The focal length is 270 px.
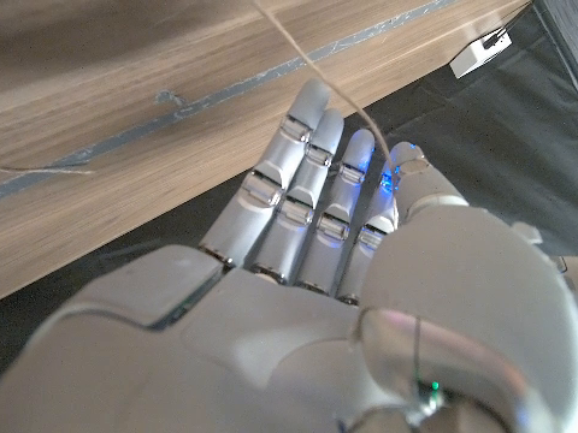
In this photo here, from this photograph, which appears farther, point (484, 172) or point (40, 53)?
point (484, 172)

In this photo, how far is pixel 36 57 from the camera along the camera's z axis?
162mm

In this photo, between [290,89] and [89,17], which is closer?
[89,17]

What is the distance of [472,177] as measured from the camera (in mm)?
615

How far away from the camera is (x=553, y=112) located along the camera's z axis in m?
0.671

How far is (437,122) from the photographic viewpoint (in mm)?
642

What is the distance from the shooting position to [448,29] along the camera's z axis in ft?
1.471

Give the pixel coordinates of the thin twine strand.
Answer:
[324, 75]

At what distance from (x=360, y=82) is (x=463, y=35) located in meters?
0.294

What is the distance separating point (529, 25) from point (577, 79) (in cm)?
20.2

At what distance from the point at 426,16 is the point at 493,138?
0.462 metres

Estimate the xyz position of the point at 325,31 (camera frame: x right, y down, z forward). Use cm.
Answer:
(3.8, -16.9, 26.9)

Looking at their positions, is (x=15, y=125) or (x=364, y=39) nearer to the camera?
(x=15, y=125)

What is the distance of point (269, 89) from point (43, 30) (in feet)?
0.641

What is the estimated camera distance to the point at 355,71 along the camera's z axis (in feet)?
1.301

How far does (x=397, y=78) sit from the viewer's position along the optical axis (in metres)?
0.551

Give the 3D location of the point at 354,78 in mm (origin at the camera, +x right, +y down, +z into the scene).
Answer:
(106, -202, 420)

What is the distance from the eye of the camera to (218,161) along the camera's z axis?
423mm
